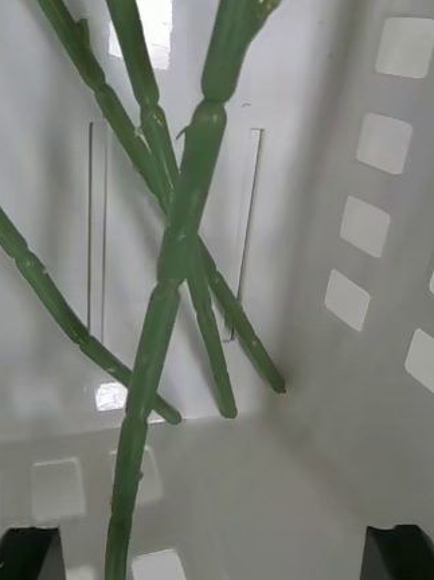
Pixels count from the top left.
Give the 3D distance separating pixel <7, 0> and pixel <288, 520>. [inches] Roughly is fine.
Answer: 7
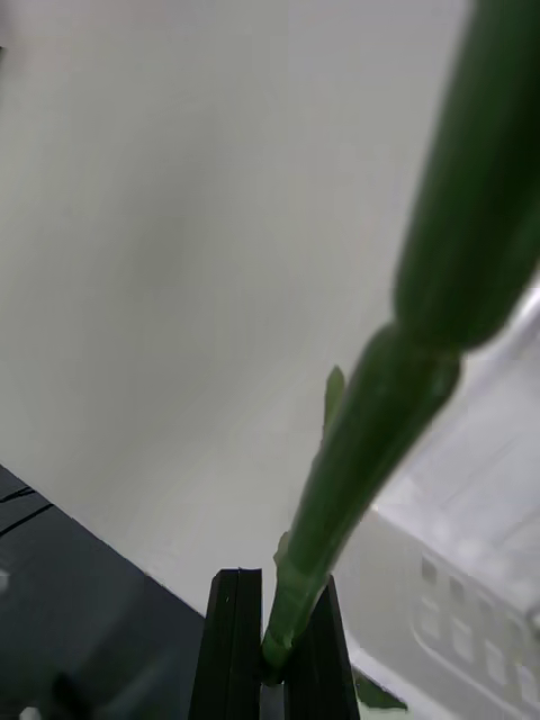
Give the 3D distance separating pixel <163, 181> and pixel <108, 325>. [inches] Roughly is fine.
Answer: 5
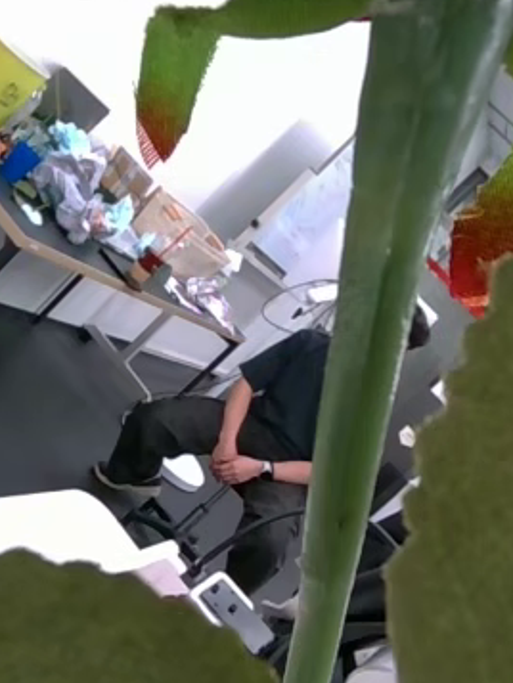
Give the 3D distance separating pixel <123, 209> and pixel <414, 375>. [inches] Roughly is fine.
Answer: 126
